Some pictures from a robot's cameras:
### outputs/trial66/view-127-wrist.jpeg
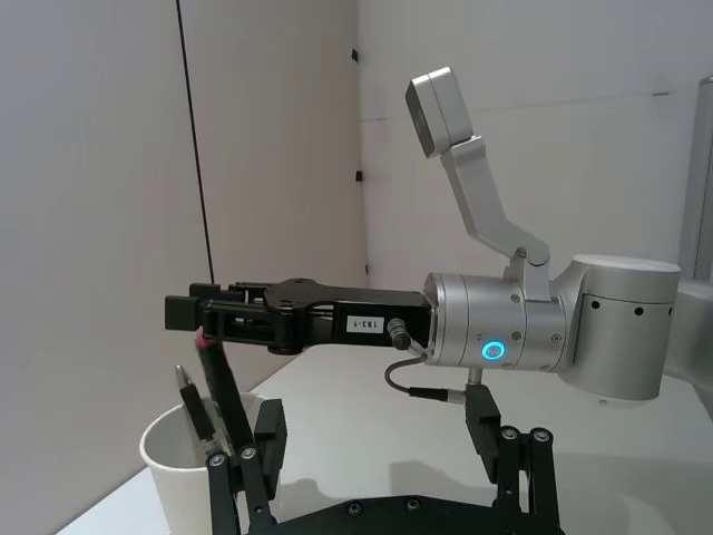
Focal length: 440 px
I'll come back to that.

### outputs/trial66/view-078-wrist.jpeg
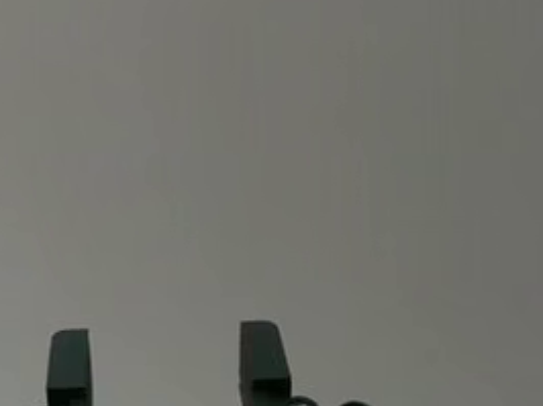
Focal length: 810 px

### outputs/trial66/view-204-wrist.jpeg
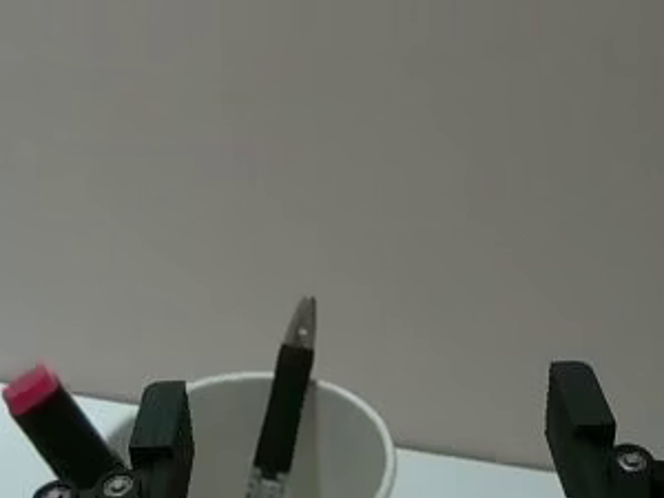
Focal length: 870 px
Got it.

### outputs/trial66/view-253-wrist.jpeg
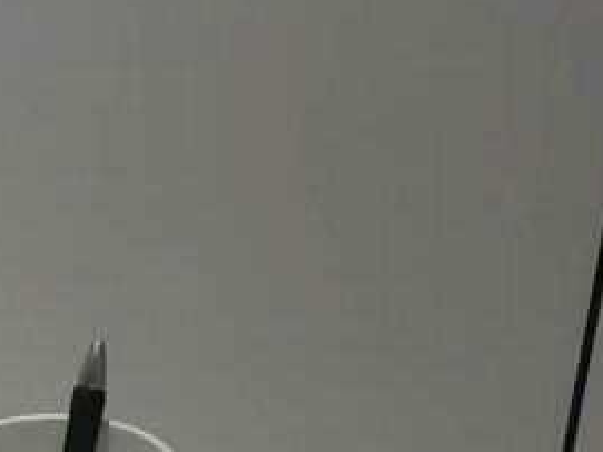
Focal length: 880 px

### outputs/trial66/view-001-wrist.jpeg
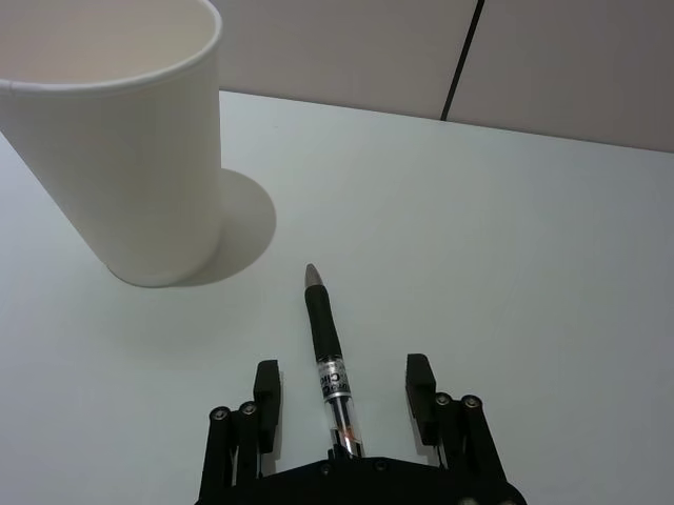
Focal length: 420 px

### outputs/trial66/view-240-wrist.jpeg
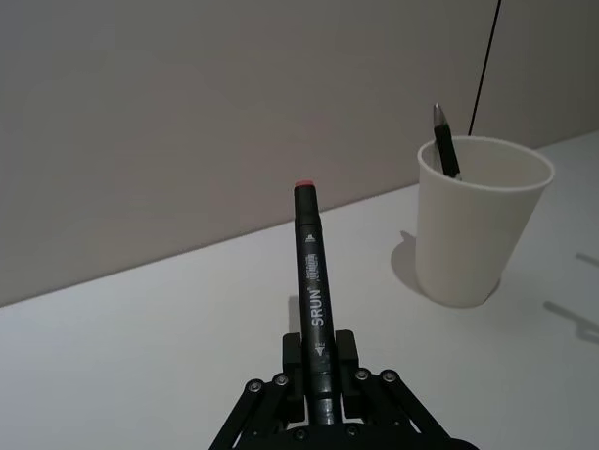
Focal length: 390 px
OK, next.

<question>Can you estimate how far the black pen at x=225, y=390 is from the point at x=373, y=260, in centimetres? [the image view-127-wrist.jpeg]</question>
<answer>62.1</answer>
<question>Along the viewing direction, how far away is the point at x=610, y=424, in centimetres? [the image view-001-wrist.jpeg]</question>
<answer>20.7</answer>
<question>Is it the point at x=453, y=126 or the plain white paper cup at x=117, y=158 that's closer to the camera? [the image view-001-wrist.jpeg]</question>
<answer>plain white paper cup at x=117, y=158</answer>
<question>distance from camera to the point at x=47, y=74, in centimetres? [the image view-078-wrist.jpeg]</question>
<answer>32.0</answer>
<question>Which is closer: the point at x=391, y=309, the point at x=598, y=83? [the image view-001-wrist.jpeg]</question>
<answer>point at x=391, y=309</answer>
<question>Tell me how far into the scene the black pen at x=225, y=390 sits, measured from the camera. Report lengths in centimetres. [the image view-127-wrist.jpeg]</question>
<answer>25.4</answer>
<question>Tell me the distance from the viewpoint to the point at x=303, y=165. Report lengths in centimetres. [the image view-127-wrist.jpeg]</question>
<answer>63.2</answer>
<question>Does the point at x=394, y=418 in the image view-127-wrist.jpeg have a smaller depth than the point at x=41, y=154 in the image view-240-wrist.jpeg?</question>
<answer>No.</answer>
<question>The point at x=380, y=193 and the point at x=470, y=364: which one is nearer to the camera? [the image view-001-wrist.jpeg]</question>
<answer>point at x=470, y=364</answer>
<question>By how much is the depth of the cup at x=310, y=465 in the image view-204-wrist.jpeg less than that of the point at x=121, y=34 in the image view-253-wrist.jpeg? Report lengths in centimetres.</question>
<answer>6.9</answer>
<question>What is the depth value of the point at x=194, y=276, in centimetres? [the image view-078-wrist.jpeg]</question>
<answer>34.0</answer>
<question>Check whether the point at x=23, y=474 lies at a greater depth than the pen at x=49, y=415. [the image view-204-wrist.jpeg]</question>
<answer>Yes.</answer>
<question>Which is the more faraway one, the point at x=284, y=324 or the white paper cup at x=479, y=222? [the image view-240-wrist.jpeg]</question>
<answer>point at x=284, y=324</answer>
